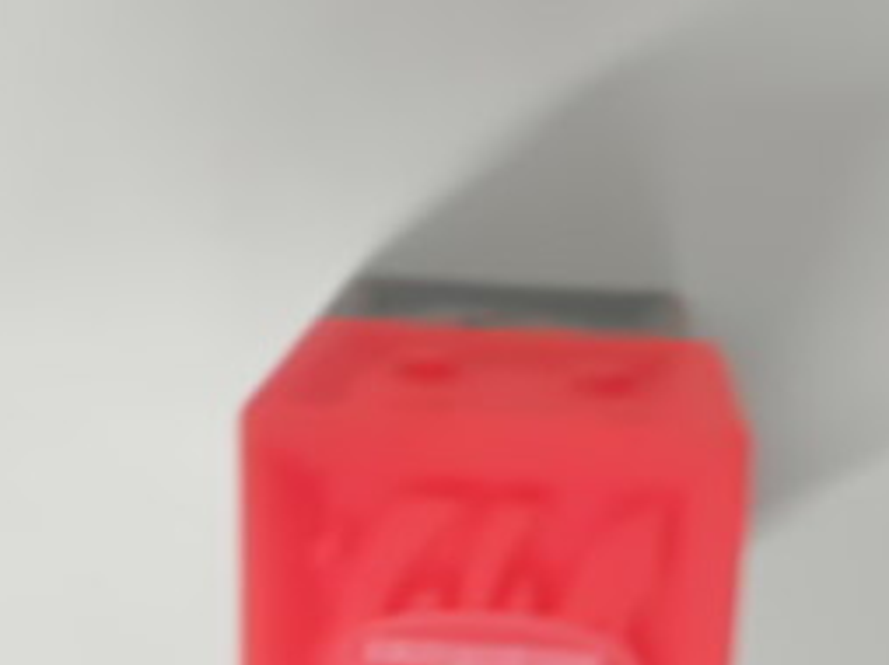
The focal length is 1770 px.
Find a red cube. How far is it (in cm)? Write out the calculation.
Pixel: (498, 477)
Endpoints: (246, 569), (732, 592)
Apparent size = √((732 - 246)² + (592 - 569)²) = 487 px
Actual size ≈ 5.3 cm
Distance = focal length · actual size / apparent size = 1770 · 5.3 / 487 = 19.3 cm
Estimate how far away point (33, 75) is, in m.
0.279
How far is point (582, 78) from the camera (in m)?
0.279
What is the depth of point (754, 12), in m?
0.276
